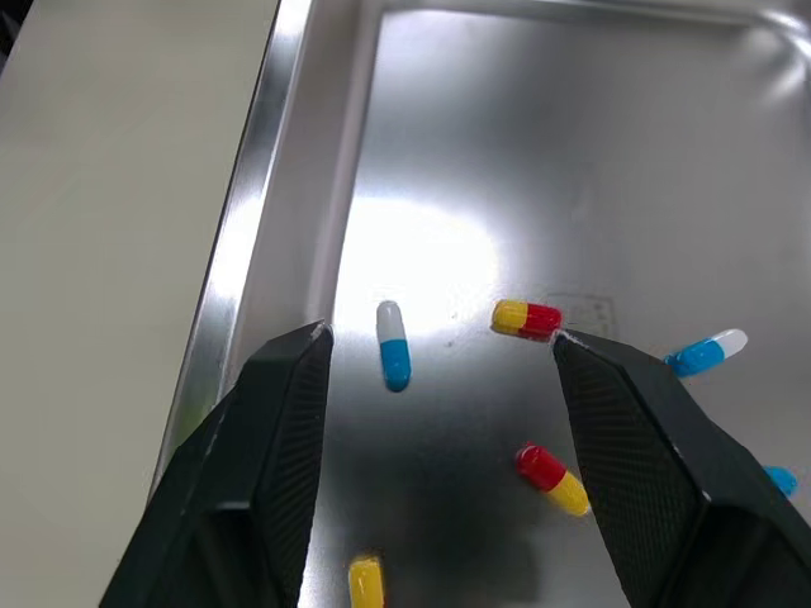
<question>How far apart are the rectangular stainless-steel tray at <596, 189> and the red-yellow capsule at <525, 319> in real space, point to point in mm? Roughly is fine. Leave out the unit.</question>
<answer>55</answer>
